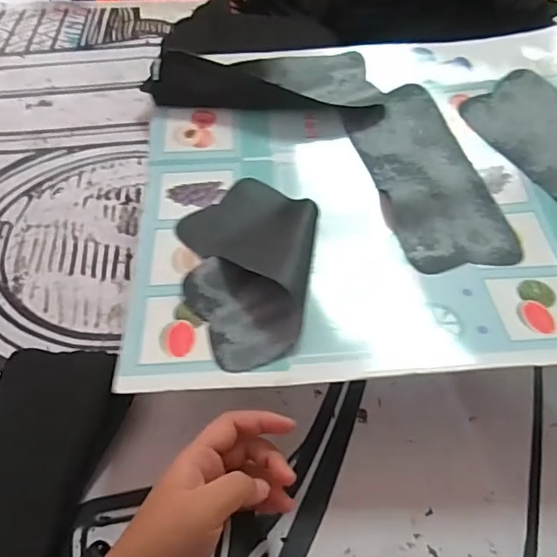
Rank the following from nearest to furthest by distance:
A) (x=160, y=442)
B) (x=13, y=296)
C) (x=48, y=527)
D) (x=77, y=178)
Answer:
(x=48, y=527) < (x=160, y=442) < (x=13, y=296) < (x=77, y=178)

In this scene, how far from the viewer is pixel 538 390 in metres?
0.444

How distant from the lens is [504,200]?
0.462 m

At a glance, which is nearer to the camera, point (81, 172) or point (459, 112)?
point (459, 112)

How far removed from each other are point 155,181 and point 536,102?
384 mm

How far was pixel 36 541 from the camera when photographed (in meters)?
0.321

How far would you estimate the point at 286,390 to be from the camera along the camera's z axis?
438 mm

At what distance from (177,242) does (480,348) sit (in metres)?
0.249

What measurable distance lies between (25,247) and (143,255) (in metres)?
0.191

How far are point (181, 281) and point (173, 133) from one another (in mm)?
183

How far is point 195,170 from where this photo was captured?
0.488 metres

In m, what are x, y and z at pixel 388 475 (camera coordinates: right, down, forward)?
(0.083, 0.149, 0.393)

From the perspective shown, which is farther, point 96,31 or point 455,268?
point 96,31

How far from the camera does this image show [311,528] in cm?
36.3

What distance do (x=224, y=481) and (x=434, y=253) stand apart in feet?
0.801

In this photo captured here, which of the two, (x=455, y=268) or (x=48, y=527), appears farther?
(x=455, y=268)

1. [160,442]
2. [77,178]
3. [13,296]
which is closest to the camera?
[160,442]

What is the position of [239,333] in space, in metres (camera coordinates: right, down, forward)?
(-0.028, 0.039, 0.374)

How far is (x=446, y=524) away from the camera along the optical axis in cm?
37.0

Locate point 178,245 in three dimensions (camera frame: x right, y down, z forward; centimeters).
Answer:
(-8.2, -2.8, 43.0)

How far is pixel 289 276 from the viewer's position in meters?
0.380

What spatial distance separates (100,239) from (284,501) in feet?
1.115

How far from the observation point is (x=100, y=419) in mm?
378
